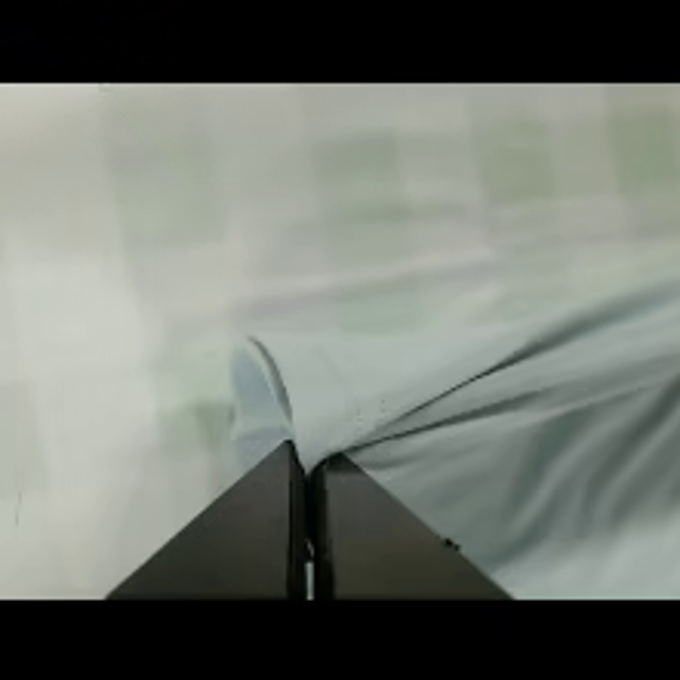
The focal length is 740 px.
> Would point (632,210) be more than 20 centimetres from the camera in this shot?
Yep
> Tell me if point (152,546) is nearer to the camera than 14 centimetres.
Nope
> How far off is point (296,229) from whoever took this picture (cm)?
29 centimetres
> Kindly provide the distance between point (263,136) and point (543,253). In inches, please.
5 inches
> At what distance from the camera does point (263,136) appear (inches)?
11 inches
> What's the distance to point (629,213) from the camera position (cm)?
36 centimetres
